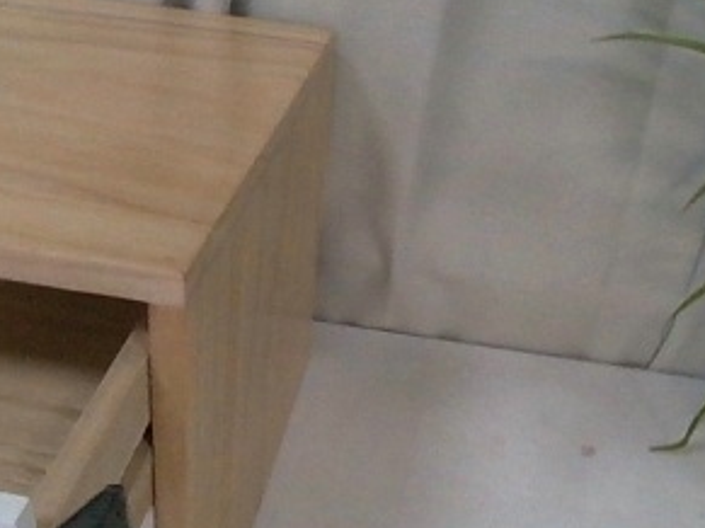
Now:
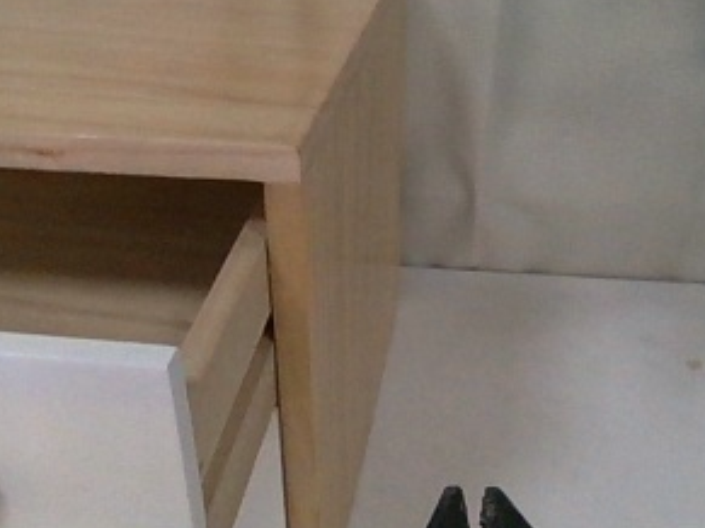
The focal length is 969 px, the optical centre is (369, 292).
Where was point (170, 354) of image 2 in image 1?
[21, 507]
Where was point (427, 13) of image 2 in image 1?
[357, 86]
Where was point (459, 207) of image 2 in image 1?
[376, 271]
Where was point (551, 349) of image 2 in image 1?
[451, 424]
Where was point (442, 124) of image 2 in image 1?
[364, 192]
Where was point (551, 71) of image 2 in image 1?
[474, 152]
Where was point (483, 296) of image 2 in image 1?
[392, 361]
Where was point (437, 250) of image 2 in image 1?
[352, 310]
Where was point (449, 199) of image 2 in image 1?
[367, 264]
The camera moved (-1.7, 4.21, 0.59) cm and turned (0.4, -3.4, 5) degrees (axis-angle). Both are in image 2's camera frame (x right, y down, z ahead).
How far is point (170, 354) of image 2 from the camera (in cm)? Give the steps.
Same point in image 1: (21, 507)
Lens distortion: small
Without the rotation = (21, 507) rotated by (-0.4, 3.4, -5) degrees = (104, 537)
Disparity in y = 537 - 354 = 183 px
Pixels from centre = 537 - 292 = 245 px
Depth = (focal length · move down - pixels from centre · move ahead) / disparity = (969 · 4.21 - 245 · 0.59) / 183 = (4079.49 - 144.55) / 183 = 3934.94 / 183 = 21.5 cm
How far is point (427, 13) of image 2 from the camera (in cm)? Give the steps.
Same point in image 1: (357, 86)
Lens distortion: small
Without the rotation = (357, 86) rotated by (-0.4, 3.4, -5) degrees = (397, 92)
Disparity in y = 92 - 13 = 79 px
Pixels from centre = 92 - 292 = -200 px
Depth = (focal length · move down - pixels from centre · move ahead) / disparity = (969 · 4.21 - (-200) · 0.59) / 79 = (4079.49 - (-118)) / 79 = 4197.49 / 79 = 53.1 cm
